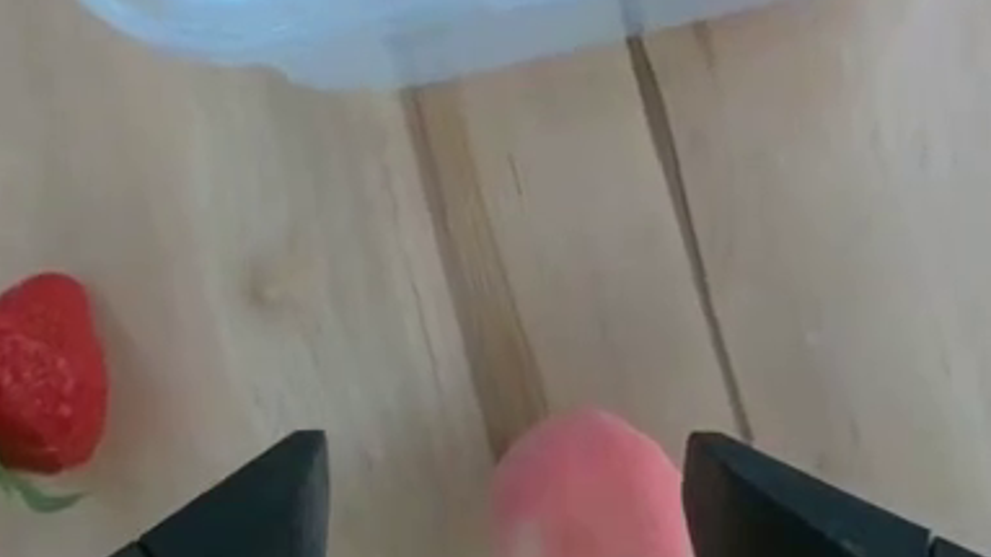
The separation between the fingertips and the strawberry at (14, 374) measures eight centimetres.
